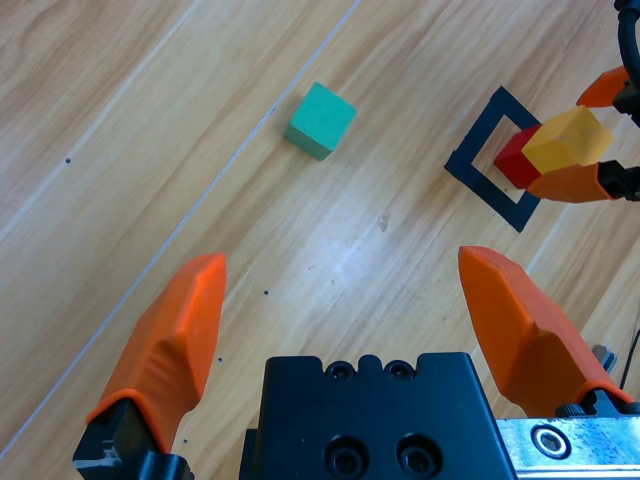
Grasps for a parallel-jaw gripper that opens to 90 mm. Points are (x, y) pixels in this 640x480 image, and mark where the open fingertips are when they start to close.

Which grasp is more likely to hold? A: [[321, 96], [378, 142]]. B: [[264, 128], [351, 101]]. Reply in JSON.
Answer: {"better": "B", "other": "finger_hits_object"}

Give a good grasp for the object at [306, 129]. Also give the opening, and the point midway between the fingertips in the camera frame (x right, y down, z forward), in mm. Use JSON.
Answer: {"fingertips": [[284, 106], [346, 148]], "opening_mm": 62, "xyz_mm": [-2, -97, 332]}

